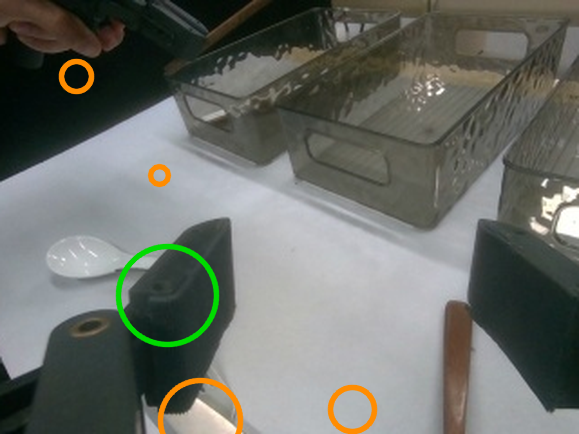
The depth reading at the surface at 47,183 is 48 cm.
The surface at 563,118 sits 32 cm from the camera.
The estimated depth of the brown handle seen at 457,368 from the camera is 20 cm.
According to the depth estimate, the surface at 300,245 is 31 cm from the camera.
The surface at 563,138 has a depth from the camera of 33 cm.
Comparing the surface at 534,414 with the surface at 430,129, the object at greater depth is the surface at 430,129.
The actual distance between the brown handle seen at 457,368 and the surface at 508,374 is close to 3 cm.
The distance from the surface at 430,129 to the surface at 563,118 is 12 cm.
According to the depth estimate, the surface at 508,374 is 20 cm from the camera.
